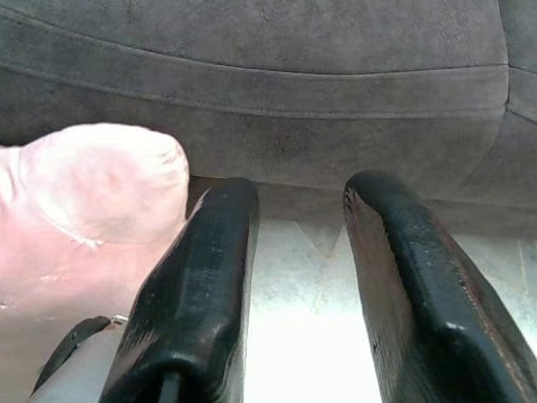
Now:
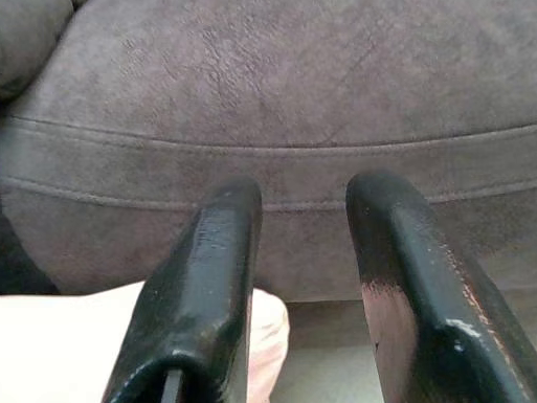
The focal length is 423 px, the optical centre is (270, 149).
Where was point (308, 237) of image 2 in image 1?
[153, 120]
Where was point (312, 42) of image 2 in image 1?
out of view
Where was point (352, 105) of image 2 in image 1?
[200, 28]
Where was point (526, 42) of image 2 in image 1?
[340, 12]
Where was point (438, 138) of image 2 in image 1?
[259, 68]
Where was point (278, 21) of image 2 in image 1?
out of view
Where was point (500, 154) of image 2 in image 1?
[301, 90]
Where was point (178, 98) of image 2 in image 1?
out of view
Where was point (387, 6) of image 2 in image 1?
out of view
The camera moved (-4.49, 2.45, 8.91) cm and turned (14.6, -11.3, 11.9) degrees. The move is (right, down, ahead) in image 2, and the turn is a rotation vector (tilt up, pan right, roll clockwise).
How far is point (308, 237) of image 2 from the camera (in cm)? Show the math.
In image 1: (153, 120)
Lens distortion: small
Without the rotation = (153, 120) rotated by (-14.6, 11.3, -11.9) degrees = (245, 244)
Parallax in x = 245 - 308 = -63 px
Pixels from centre = 245 - 270 = -25 px
Depth = (focal length · move right - pixels from centre · move ahead) / parallax = (423 · (-4.49) - (-25) · 8.91) / (-63) = (-1899.27 - (-222.75)) / (-63) = -1676.52 / (-63) = 26.6 cm
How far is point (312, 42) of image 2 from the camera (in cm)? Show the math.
In image 1: out of view, so can't triangulate
Depth by eye ≈ 25.6 cm
